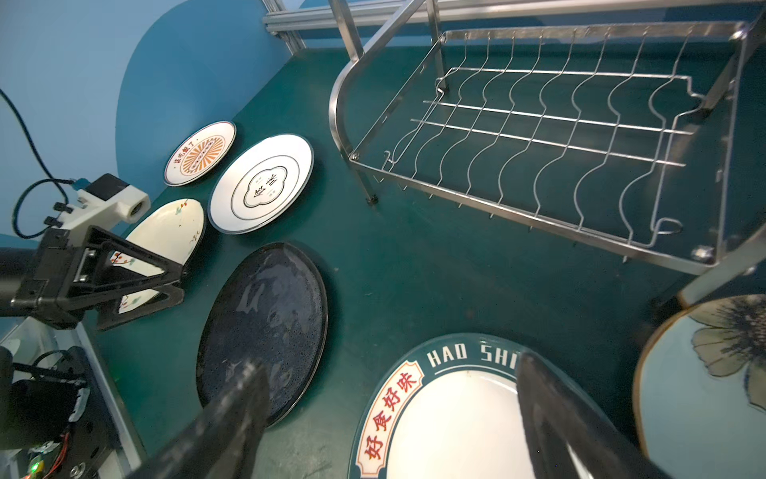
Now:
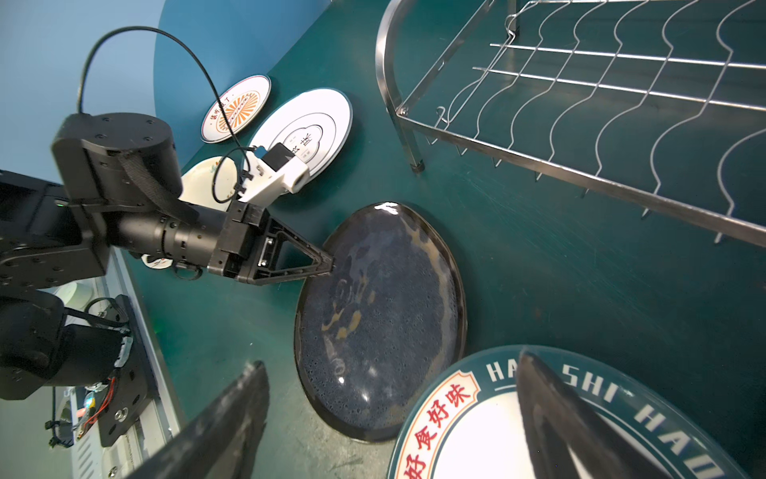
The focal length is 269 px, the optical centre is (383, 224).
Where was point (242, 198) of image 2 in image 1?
moved
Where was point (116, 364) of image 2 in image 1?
[71, 419]
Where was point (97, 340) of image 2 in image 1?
[49, 395]
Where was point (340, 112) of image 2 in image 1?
[302, 155]
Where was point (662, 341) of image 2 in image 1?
[555, 324]
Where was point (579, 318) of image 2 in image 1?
[498, 314]
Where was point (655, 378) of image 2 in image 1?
[552, 353]
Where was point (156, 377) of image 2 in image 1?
[118, 426]
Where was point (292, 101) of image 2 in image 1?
[256, 145]
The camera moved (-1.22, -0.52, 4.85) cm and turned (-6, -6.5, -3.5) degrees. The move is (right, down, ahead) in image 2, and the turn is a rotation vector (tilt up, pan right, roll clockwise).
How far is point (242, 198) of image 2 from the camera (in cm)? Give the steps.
In image 1: it moved, so can't triangulate
Estimated depth ≈ 27.9 cm
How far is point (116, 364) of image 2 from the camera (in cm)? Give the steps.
In image 1: (71, 419)
Lens distortion: small, but non-square pixels can throw off triangulation
Estimated depth ≈ 34.6 cm
